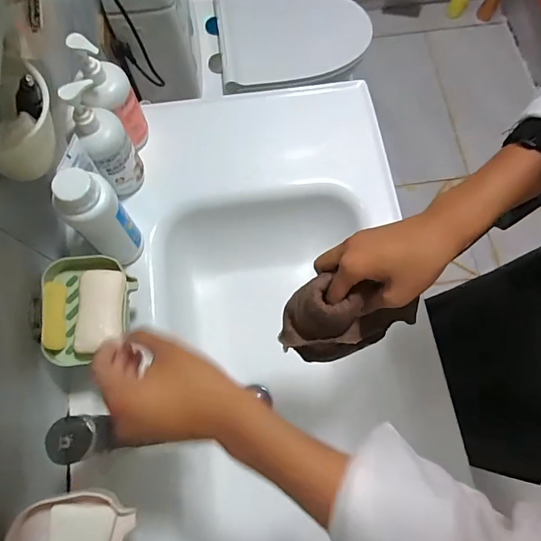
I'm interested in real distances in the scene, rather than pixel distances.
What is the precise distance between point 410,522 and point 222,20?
1397 millimetres

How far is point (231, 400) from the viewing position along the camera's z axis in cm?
29.5

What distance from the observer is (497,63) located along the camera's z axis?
1.715 meters

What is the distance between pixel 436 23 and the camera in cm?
174.3

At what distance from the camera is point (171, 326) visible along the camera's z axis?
2.218 feet

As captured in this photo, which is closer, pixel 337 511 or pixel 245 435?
pixel 337 511

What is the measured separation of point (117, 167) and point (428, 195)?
1205 millimetres

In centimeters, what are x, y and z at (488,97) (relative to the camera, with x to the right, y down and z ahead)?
(94.2, -74.8, 172.6)

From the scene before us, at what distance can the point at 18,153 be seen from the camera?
0.385 metres

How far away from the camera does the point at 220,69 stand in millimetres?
1143

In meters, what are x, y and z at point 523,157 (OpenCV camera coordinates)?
(0.198, -0.088, 0.312)

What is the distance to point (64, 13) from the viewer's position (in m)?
0.749

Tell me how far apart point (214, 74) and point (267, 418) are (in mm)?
1075

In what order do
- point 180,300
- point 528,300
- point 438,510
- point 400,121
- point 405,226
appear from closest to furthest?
point 438,510
point 405,226
point 528,300
point 180,300
point 400,121

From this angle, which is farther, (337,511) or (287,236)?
(287,236)

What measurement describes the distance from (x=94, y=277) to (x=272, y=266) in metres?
0.313

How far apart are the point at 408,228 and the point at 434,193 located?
125.1 centimetres

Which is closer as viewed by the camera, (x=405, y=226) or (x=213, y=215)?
(x=405, y=226)

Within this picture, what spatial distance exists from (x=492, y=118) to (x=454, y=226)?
1.732 m

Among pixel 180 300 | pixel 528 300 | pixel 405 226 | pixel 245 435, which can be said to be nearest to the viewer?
pixel 245 435

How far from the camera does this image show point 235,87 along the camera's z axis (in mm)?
1105

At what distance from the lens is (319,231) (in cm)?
69.0

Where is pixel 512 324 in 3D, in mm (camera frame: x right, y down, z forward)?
(365, 81, 603)
